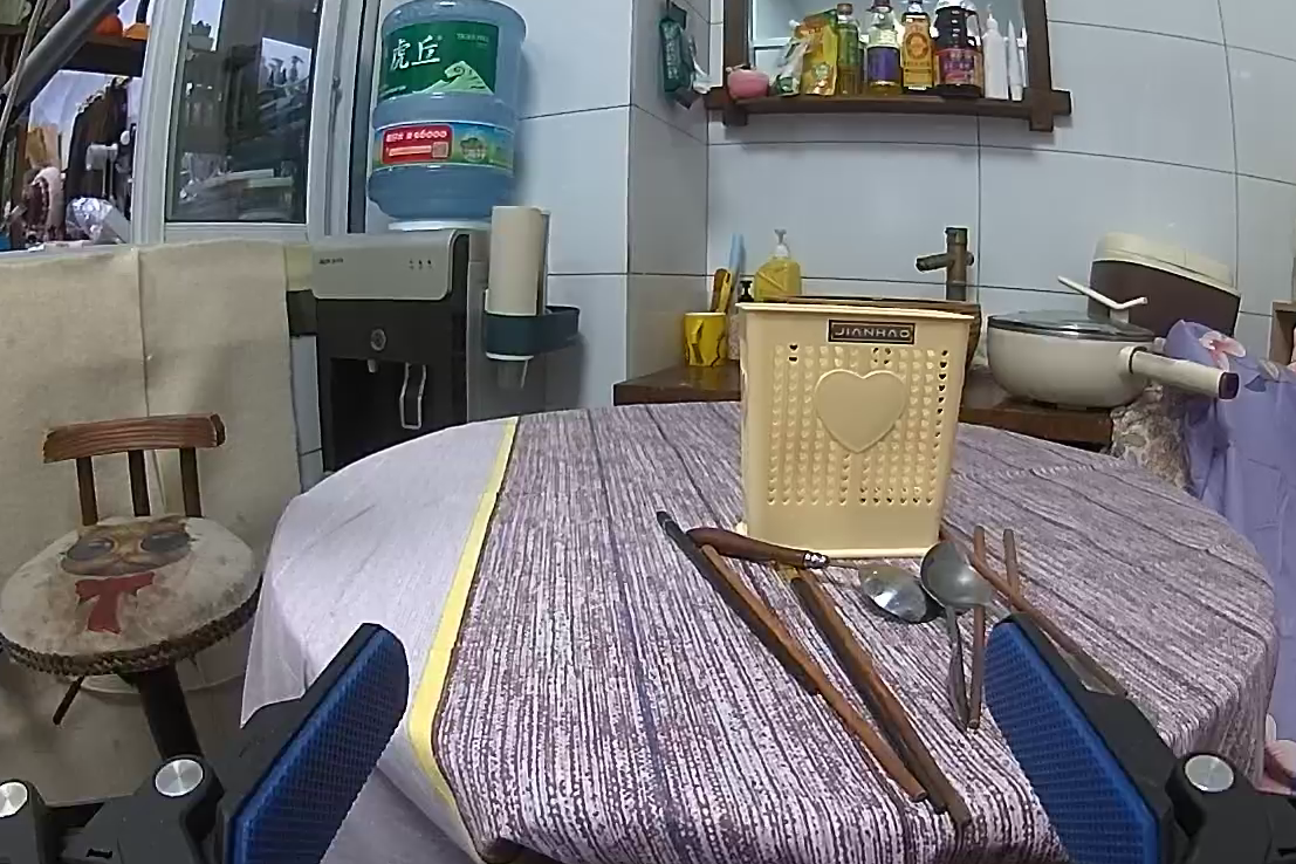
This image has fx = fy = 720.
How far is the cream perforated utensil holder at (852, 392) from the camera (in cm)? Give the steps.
True size ≈ 13.3 cm
Edges: (742, 427), (954, 431)
Size in the image = √((954 − 742)² + (431 − 427)²) = 212 px
Distance = focal length × true size / size in the image = 720 × 13.3 / 212 = 45.2 cm
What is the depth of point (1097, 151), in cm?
125.1
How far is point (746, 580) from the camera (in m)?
0.410
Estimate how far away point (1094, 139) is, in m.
1.249
